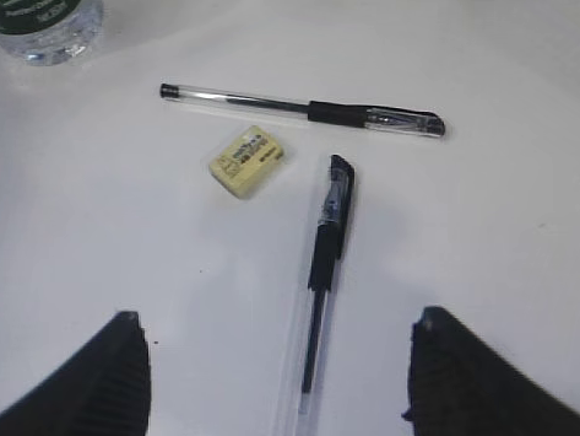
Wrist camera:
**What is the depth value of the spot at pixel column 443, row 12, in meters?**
0.334 m.

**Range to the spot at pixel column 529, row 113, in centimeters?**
I'd estimate 29.8 cm.

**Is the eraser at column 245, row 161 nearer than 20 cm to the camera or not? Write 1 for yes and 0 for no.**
0

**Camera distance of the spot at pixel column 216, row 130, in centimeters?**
31.5 cm or so.

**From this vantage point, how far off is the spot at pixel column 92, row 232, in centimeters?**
The camera is 29.7 cm from the spot at pixel column 92, row 232.

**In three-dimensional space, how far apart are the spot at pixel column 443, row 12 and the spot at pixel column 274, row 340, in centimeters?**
Somewhere around 20.3 cm.

